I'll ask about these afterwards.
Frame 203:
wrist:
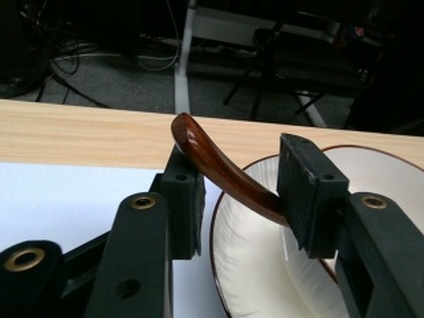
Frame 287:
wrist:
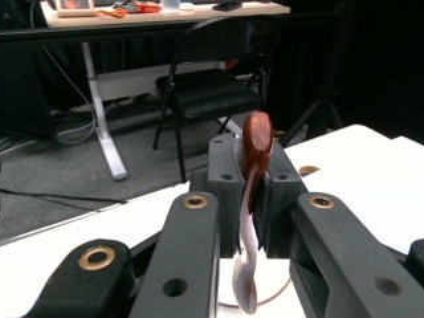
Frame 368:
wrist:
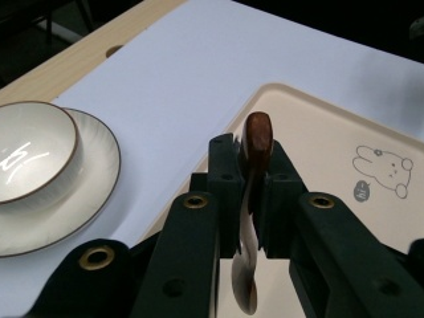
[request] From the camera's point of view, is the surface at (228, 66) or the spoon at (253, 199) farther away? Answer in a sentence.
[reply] Seen from the camera, of the spoon at (253, 199) and the surface at (228, 66) the further one is the surface at (228, 66).
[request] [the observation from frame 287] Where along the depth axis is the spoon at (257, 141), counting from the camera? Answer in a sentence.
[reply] The distance between the camera and the spoon at (257, 141) comes out to 85 mm.
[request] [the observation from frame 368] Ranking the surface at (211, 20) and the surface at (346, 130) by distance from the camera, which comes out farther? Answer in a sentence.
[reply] Ranking the surface at (211, 20) and the surface at (346, 130) by depth, the farther comes out as the surface at (211, 20).
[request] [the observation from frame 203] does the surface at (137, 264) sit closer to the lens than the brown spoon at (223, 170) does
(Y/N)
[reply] Y
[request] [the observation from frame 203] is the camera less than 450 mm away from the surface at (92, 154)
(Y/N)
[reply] Y
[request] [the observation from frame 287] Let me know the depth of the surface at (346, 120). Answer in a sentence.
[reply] The surface at (346, 120) lies at roughly 1403 mm from the camera.
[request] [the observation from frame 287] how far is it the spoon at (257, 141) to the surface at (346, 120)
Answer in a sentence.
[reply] The Euclidean distance from the spoon at (257, 141) to the surface at (346, 120) measures 1484 mm.
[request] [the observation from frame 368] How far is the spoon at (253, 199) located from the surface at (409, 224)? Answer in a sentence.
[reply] The distance from the spoon at (253, 199) to the surface at (409, 224) is 312 mm.
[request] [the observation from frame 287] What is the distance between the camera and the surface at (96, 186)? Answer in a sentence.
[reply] Looking through the camera, the surface at (96, 186) is about 1406 mm away.
